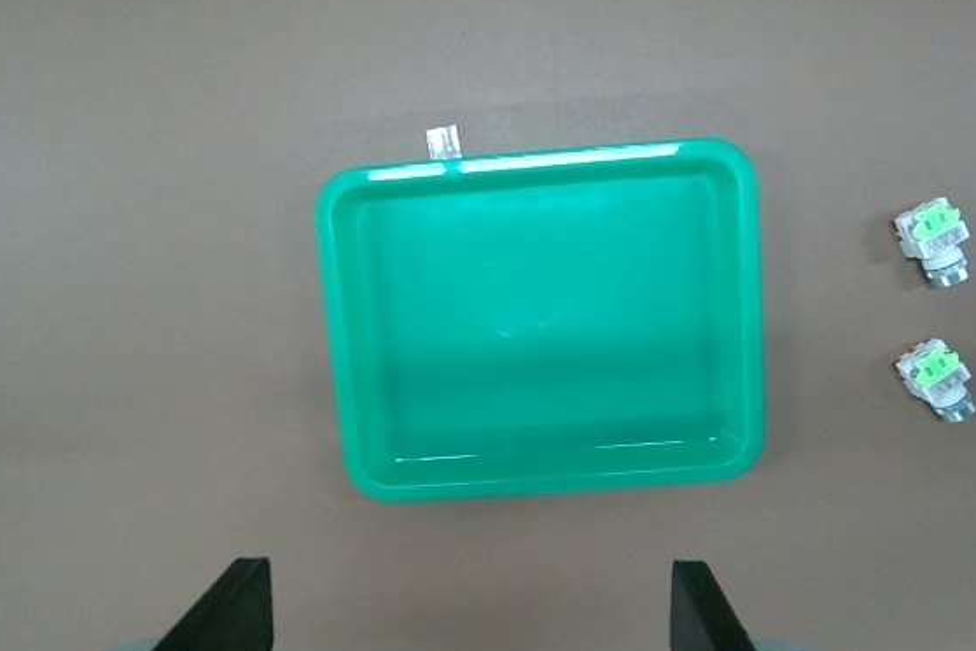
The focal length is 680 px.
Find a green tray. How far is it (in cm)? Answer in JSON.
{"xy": [537, 321], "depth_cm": 54.7}
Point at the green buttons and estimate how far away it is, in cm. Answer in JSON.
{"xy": [933, 237], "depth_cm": 51.6}
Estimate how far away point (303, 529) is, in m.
0.583
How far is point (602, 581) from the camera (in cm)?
58.4
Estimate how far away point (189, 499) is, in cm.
58.2
